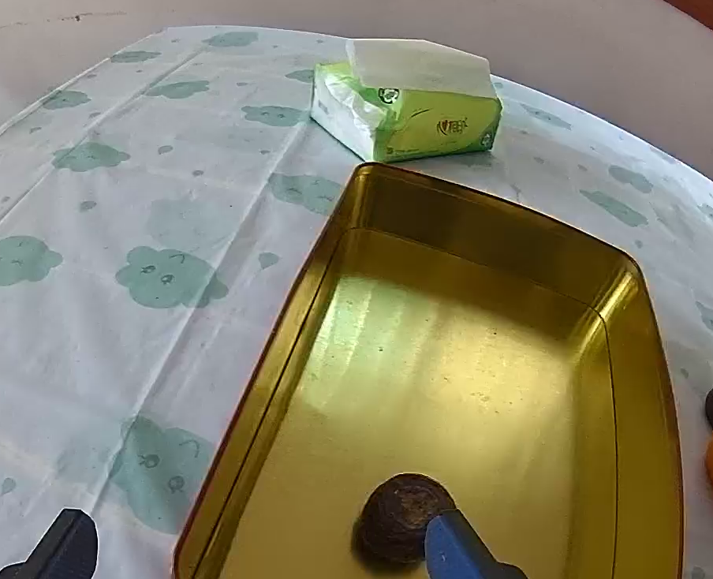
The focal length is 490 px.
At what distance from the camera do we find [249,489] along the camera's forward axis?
176mm

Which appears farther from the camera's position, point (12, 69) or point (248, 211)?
point (12, 69)

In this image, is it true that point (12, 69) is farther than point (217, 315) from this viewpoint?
Yes

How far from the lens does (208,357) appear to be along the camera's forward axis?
219mm

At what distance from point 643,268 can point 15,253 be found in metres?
0.454

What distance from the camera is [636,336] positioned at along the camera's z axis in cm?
23.9

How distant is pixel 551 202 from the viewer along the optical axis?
382 millimetres

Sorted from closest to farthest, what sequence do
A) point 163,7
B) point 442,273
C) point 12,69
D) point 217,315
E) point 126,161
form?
1. point 217,315
2. point 442,273
3. point 126,161
4. point 163,7
5. point 12,69

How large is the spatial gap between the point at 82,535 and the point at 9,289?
209mm

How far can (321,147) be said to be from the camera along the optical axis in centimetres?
37.5

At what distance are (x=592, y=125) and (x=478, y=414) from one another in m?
0.507

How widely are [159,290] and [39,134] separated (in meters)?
0.262

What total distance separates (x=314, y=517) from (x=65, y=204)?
0.265 meters

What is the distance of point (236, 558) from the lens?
0.155 m

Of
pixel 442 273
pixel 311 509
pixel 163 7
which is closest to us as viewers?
pixel 311 509

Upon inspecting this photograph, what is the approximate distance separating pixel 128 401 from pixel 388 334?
0.429 ft

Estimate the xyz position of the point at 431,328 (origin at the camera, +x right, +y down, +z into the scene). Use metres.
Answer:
(0.039, 0.020, 0.255)

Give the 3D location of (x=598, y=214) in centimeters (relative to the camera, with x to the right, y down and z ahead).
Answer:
(21.4, -7.3, 38.9)

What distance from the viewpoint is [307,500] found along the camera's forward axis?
0.178 metres

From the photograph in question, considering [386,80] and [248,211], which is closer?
[248,211]

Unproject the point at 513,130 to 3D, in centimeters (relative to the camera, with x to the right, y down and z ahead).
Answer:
(16.9, -17.0, 47.7)

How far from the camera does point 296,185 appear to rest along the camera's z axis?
33.1 cm

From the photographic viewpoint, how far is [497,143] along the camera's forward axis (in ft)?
1.450
